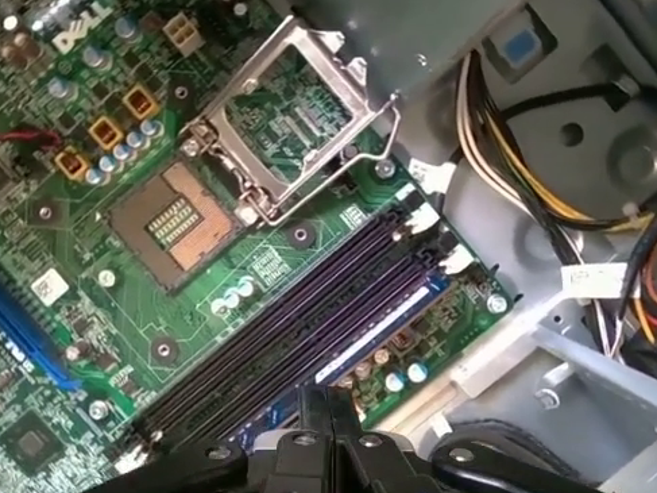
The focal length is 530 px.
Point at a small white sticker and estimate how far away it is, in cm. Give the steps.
Location: (601, 278)
Edges: (593, 263), (595, 297)
Span in the image = √((595 − 593)² + (297 − 263)²) = 34 px
Actual span ≈ 1.2 cm
Depth = focal length × actual span ÷ span in the image = 530 × 1.2 ÷ 34 = 18.7 cm
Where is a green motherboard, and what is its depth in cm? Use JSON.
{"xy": [132, 318], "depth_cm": 22.1}
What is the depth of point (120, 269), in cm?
22.0
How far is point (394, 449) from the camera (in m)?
0.116
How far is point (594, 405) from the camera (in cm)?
23.3
